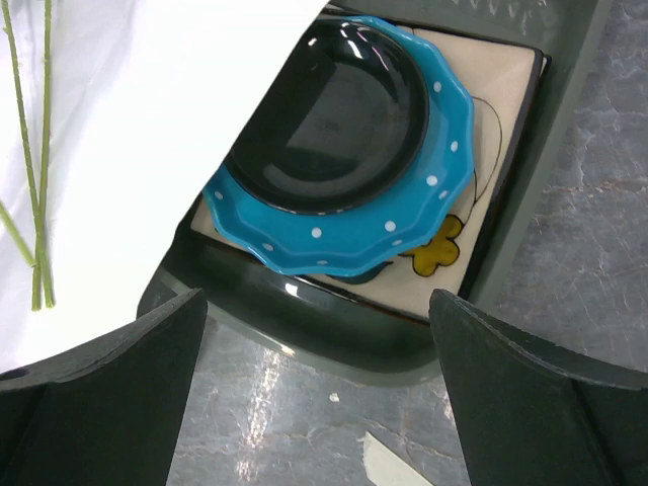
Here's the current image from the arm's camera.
**Question:** Are the gripper fingertips closer than 30 centimeters to the blue-rimmed black plate at pixel (447, 172)? Yes or no?
**Answer:** yes

**Question:** left or right to line up w/ the dark green tray at pixel (527, 191)?
**Answer:** right

**Question:** What advance is still needed to bring the fingertips level with the dark green tray at pixel (527, 191) in centimetres? Round it.
**Answer:** 9

